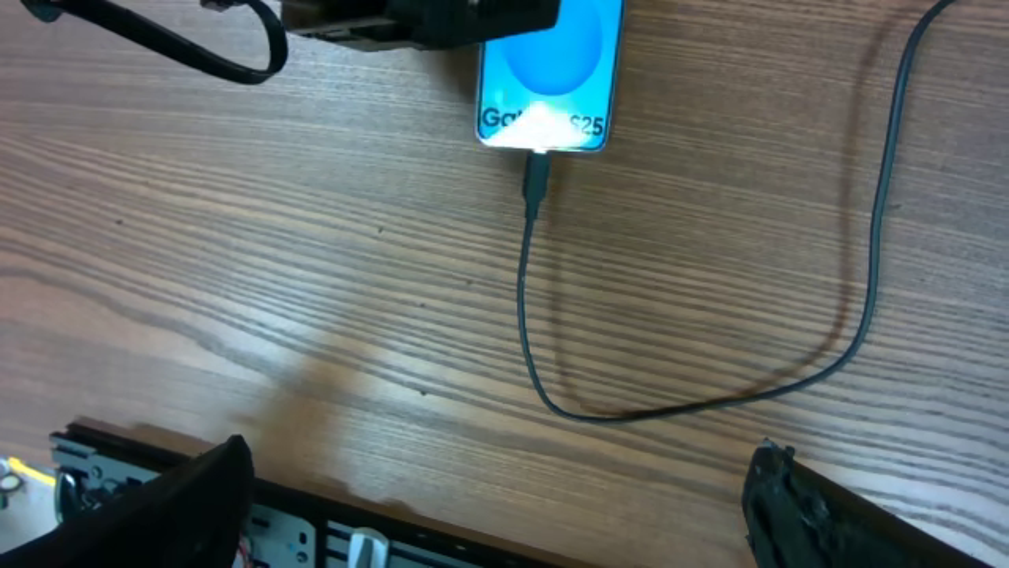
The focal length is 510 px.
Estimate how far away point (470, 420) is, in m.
0.338
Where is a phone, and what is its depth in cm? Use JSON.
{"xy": [547, 70], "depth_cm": 26.1}
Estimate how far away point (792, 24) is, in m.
0.239
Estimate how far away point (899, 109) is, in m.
0.237
